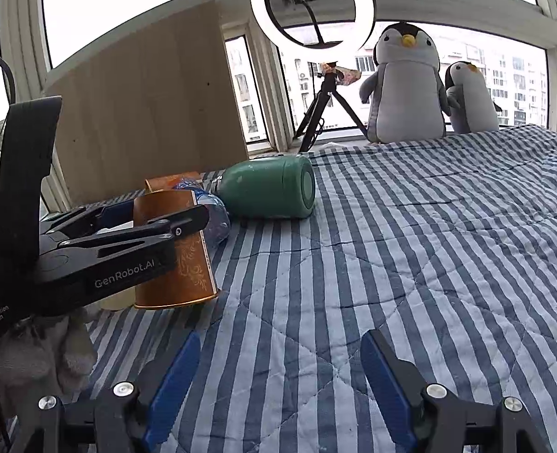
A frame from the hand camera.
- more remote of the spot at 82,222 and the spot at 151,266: The spot at 82,222.
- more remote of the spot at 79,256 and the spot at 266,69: The spot at 266,69.
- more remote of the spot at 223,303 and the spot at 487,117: The spot at 487,117.
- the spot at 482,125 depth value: 20.0 inches.
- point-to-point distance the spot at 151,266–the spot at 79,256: 1.5 inches.
